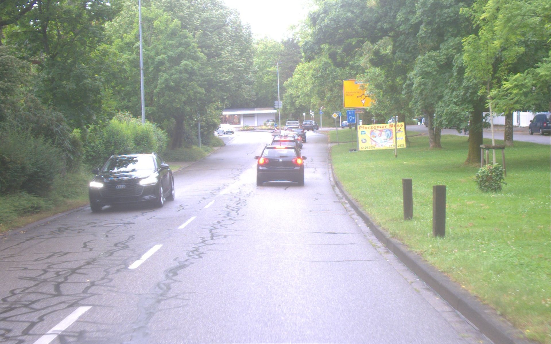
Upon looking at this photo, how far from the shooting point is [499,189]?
992 inches

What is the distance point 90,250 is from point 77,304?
18.1ft

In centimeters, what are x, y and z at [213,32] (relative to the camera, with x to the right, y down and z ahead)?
(-404, -906, 6570)

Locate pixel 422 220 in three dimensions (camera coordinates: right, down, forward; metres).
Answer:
(2.56, 0.88, 16.88)

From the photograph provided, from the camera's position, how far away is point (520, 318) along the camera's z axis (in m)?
7.76

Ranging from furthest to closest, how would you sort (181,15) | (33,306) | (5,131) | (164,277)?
(181,15) > (5,131) > (164,277) > (33,306)

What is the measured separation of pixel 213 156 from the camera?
244 ft

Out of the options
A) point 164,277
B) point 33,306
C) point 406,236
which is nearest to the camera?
point 33,306

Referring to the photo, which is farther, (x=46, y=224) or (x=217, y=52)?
(x=217, y=52)

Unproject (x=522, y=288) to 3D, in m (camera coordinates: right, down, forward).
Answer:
(2.34, 1.12, 9.22)

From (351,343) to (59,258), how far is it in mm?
7638

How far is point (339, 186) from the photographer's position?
110ft

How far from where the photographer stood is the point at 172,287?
10634 mm

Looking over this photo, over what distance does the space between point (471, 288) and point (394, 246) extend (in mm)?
5557

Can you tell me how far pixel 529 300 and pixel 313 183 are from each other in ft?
89.0

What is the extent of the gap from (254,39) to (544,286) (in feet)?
185

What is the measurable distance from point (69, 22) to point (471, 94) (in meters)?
14.5

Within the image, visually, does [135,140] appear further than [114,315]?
Yes

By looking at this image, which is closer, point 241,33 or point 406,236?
point 406,236

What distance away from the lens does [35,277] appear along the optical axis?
12.0m

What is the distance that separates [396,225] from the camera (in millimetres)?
16214

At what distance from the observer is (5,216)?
21.0 m

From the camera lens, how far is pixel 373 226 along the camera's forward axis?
725 inches
